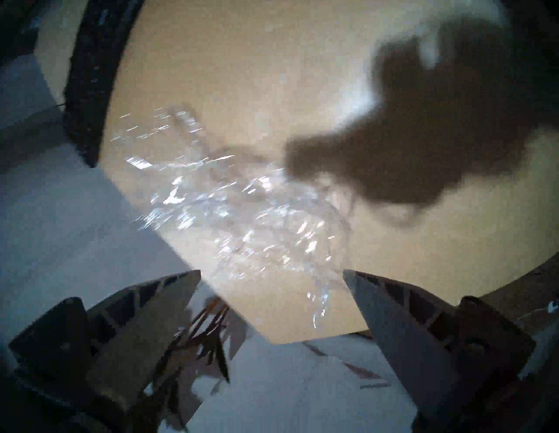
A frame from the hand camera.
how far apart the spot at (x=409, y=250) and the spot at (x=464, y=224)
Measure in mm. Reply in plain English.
I'd say 57 millimetres.
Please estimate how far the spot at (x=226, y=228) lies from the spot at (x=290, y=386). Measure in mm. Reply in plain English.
Best guess: 1944 millimetres.
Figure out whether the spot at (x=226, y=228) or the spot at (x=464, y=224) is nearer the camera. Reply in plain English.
The closer one is the spot at (x=464, y=224).
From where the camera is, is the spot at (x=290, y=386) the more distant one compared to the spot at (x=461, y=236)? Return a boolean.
True
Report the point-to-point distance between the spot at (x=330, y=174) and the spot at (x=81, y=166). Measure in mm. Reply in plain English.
About 1948 millimetres apart.
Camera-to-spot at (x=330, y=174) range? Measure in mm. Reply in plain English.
I'd say 206 millimetres.
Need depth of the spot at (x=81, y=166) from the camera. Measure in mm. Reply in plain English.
It's about 1371 millimetres away.
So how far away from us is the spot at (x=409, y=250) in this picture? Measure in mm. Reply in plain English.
206 millimetres from the camera.
